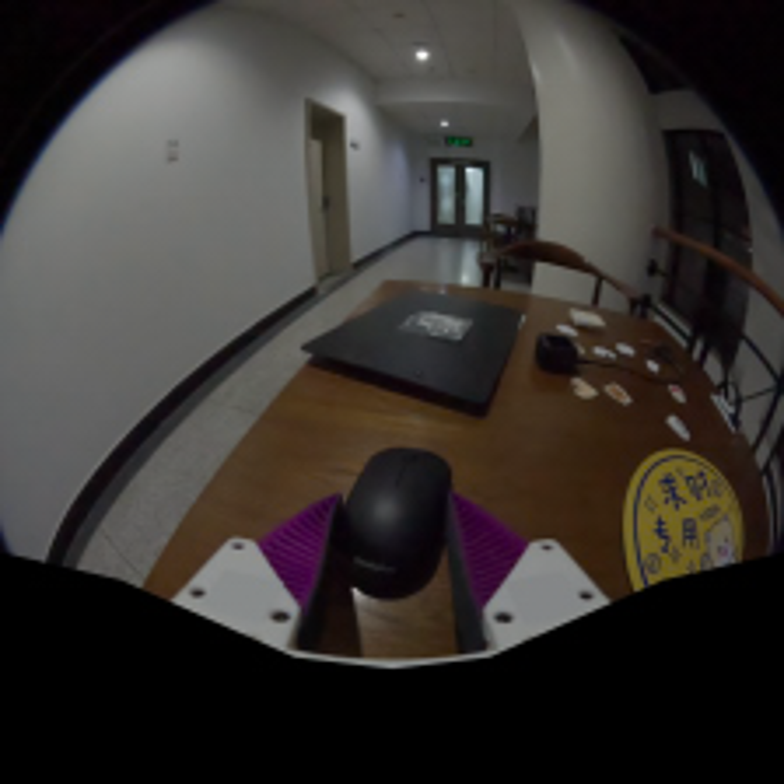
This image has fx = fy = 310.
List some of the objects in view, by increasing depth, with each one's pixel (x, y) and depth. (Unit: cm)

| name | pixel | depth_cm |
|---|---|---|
| small white sticker | [614, 390] | 30.9 |
| small white sticker | [582, 390] | 31.1 |
| black power adapter | [554, 351] | 33.2 |
| black laptop | [442, 348] | 36.8 |
| wooden chair | [551, 253] | 107.3 |

